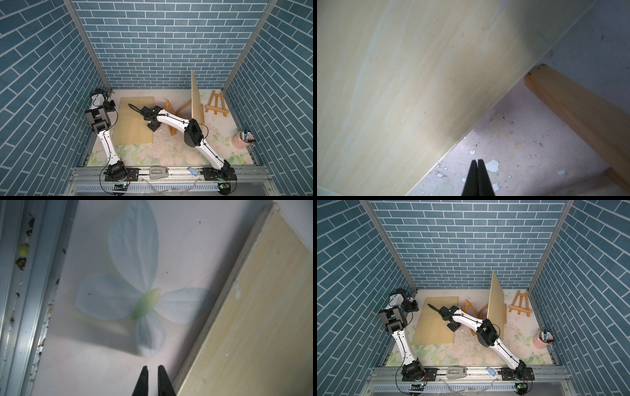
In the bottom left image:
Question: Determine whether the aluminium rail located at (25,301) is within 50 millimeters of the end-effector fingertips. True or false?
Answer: false

